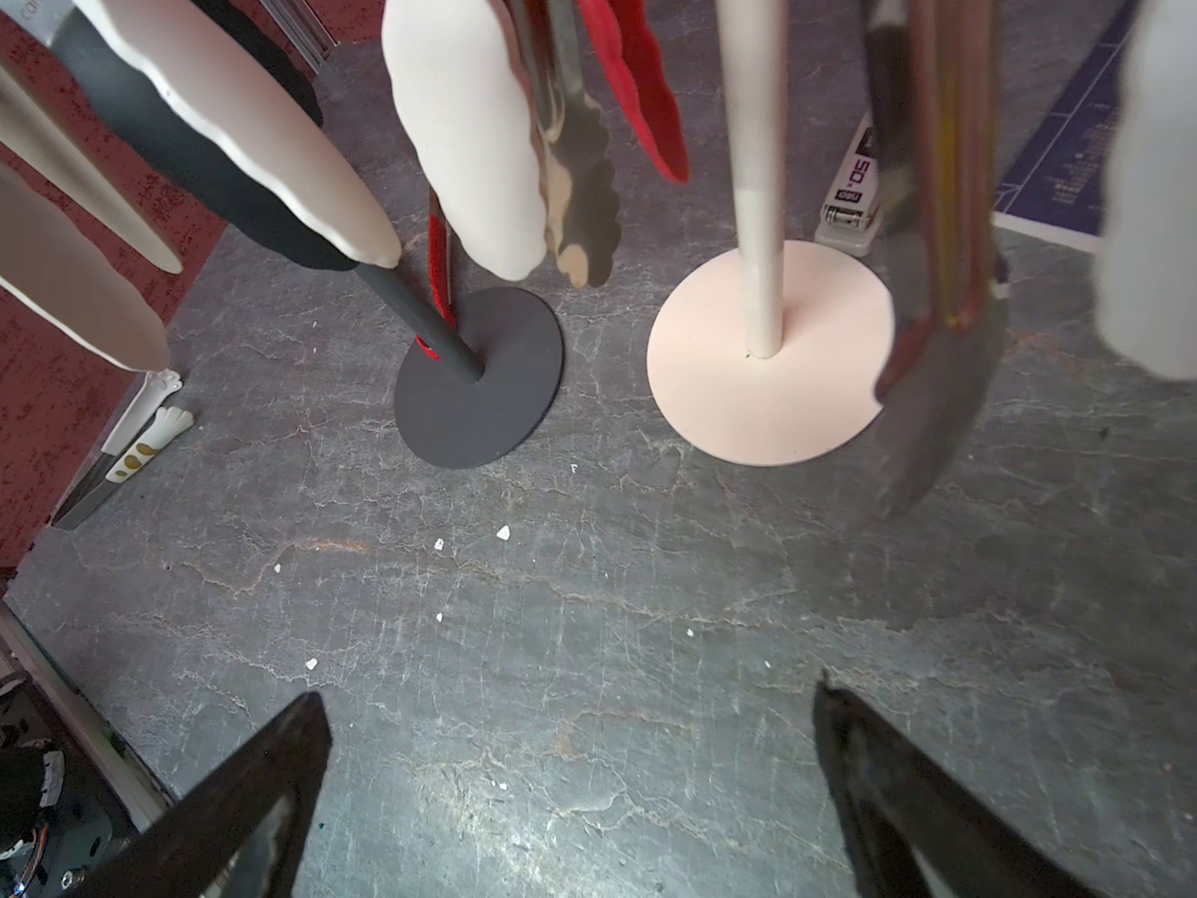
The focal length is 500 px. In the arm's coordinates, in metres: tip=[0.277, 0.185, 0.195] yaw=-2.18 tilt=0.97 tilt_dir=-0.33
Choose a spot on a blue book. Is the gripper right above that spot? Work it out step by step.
Blue book: at (1051, 188)
Spot straight below the gripper: (708, 712)
Offset right in the picture ≈ 0.205 m
Offset up in the picture ≈ 0.233 m
Picture right, in the arm's axes = (cos(yaw), sin(yaw)) = (cos(-2.18), sin(-2.18)) = (-0.572, -0.820)
Picture up, in the arm's axes = (-sin(yaw), cos(yaw)) = (0.820, -0.572)
Move = offset right × picture right + offset up × picture up = 0.205 × (-0.572, -0.820) + 0.233 × (0.820, -0.572) = (0.074, -0.301) m
Target = tip + move = (0.277, 0.185) + (0.074, -0.301) = (0.351, -0.116) m
Distance to move = √(0.074² + (-0.301)²) = 0.310 m
Lined up (within 0.02 m)? 0.310 ≥ 0.02, so no
